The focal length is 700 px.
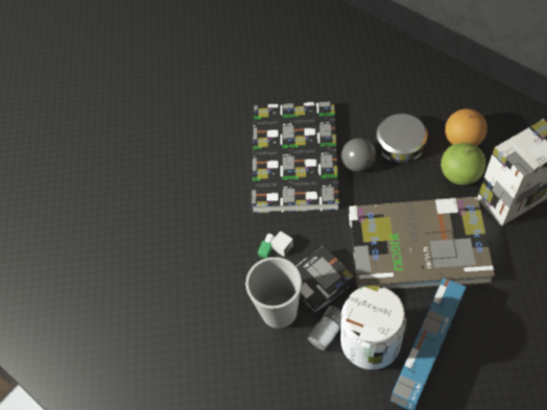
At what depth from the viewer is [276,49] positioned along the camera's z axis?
1.380m

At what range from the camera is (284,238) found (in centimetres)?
114.4

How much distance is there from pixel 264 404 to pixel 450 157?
49.5 centimetres

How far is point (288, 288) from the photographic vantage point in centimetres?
108.3

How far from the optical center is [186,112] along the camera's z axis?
1.321 m

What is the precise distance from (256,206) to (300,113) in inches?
8.05

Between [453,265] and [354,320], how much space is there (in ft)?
0.740

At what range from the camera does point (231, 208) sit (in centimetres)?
120.8

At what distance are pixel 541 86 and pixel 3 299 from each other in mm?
1102

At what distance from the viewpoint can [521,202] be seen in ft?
3.651

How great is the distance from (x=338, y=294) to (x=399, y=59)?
494 mm

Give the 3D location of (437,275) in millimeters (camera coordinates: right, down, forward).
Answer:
(253, 109, 1090)

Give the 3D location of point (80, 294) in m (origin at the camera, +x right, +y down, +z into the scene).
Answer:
(-0.317, 0.148, 1.148)

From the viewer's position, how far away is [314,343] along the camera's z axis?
1058mm

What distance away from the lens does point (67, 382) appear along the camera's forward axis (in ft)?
3.527

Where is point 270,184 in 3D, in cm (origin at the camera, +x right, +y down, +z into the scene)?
(-0.4, -3.5, 120.1)

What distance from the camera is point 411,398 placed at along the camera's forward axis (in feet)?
3.201

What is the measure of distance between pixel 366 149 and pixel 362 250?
177mm
